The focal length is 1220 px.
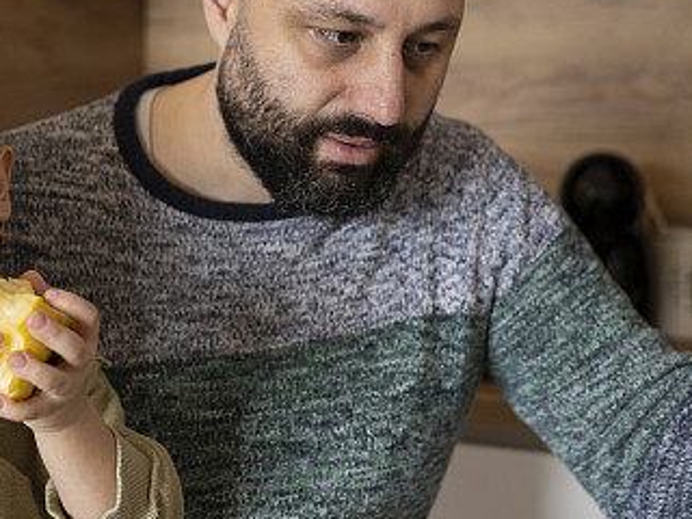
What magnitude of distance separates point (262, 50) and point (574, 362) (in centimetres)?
43

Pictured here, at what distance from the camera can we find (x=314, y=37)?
1.09 m

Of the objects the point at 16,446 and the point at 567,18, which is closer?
the point at 16,446

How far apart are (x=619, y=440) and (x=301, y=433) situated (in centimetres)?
30

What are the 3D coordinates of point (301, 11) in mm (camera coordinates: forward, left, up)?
(1082, 40, 222)

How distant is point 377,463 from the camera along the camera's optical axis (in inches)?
47.3

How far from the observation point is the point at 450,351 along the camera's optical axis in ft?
4.05

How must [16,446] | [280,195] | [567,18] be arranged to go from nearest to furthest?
[16,446] → [280,195] → [567,18]

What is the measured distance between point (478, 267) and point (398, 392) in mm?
154

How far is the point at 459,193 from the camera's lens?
127cm

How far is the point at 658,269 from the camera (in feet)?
6.66

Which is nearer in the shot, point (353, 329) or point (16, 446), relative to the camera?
point (16, 446)

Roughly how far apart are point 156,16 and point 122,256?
51.0 inches

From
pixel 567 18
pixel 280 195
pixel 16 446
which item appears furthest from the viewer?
pixel 567 18

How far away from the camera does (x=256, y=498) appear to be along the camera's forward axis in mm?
1163

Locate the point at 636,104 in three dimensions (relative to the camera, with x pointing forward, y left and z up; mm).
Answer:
(2136, -511, 272)

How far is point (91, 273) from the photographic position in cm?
118

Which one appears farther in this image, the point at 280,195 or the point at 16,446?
the point at 280,195

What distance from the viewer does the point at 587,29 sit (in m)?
2.14

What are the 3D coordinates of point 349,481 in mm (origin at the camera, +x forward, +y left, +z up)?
(1188, -3, -208)

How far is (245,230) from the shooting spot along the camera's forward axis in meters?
1.20

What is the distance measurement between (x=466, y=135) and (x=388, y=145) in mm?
249

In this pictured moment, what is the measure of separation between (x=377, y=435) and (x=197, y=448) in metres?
0.17
